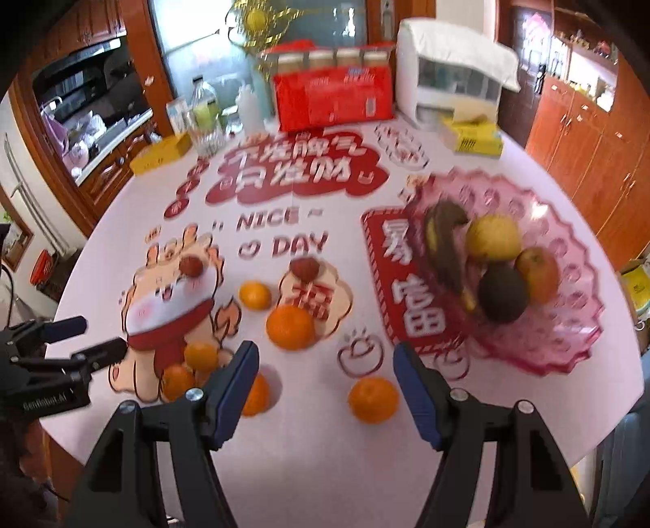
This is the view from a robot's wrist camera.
Query: If the arms must not cross, with one working from the image's left and the other from its right, which object goes to the right arm, the stemless round orange mandarin near (x=289, y=325) or the red apple near (x=536, y=262)?
Result: the red apple
Query: Trimming the picture strip by strip from its bottom, does the stemless round orange mandarin near (x=289, y=325) survive longer than the yellow fruit near (x=492, y=237)?
Result: no
Query: Suppose a straight sweep across the picture passes the stemless round orange mandarin near (x=289, y=325) and then the red apple near (x=536, y=262). Does it end on the right or left side?
Result: right
